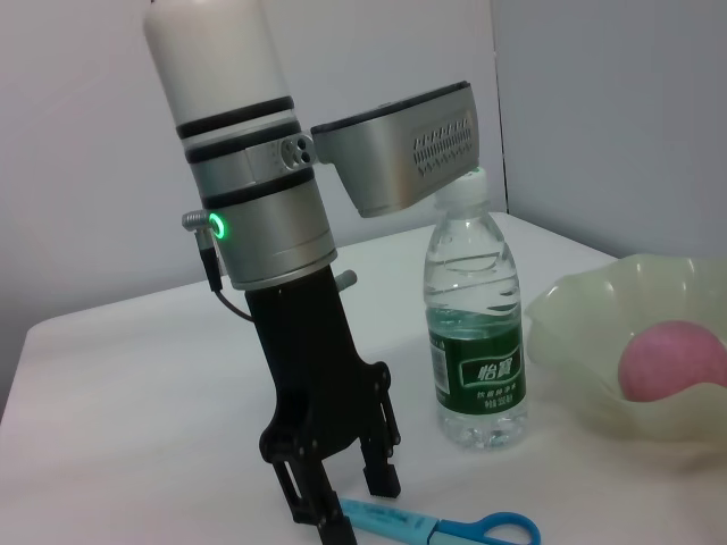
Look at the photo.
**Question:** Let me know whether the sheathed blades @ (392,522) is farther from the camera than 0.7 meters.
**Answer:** No.

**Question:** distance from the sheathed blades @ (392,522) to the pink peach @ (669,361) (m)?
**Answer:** 0.194

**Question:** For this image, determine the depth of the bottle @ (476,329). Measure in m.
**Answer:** 0.416

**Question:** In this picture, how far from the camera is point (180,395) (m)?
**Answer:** 0.574

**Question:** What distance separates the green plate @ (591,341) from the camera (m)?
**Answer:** 0.528

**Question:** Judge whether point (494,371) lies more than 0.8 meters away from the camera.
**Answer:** No.

